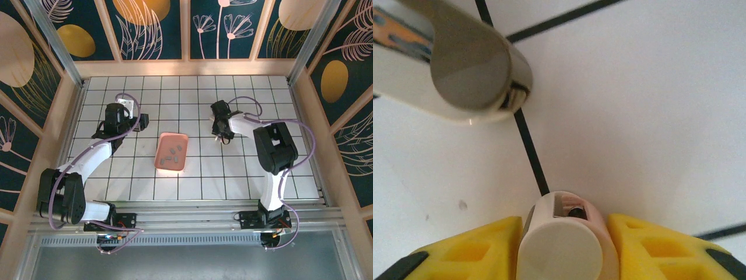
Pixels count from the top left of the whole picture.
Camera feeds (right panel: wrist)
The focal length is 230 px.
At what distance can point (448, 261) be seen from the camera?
0.060 m

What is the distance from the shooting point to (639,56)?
0.088 m

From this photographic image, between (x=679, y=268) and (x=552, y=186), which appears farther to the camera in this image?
(x=552, y=186)

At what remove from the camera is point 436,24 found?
0.225ft

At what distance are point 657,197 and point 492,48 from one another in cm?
8.1

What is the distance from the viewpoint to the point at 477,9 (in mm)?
93

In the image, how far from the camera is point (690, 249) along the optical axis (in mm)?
62

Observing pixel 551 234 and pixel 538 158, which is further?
pixel 538 158

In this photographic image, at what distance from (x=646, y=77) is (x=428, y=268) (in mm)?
93

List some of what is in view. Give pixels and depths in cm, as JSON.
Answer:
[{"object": "cream stapler", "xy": [560, 248], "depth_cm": 6.8}]

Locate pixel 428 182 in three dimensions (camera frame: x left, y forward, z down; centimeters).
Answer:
(5.9, 10.2, 1.8)

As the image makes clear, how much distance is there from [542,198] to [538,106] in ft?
0.123

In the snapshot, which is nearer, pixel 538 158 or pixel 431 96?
pixel 431 96

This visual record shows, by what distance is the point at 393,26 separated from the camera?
7.6 centimetres

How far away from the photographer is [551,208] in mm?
79

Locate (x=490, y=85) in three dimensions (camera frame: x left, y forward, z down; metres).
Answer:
(0.021, 0.069, -0.017)

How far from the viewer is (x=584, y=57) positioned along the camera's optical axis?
9.0 cm

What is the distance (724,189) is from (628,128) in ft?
0.144
